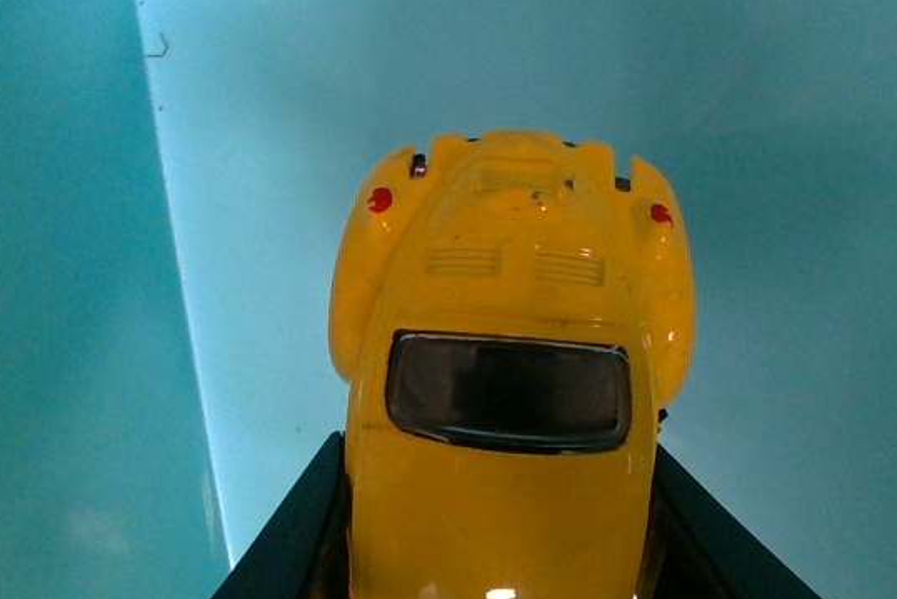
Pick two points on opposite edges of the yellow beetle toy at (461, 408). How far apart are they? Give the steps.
Real span ~ 3.7 cm
Edges: (349, 408), (662, 408)
Span in the image = 662 - 349 = 313 px
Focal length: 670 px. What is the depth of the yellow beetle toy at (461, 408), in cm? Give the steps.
Distance = focal length * real span / span in the image = 670 * 3.7 / 313 = 7.9 cm
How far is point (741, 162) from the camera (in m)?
0.150
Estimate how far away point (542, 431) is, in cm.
7.4
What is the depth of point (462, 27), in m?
0.160
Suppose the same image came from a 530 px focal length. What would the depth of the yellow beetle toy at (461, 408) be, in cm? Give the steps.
Distance = focal length * real span / span in the image = 530 * 3.7 / 313 = 6.3 cm
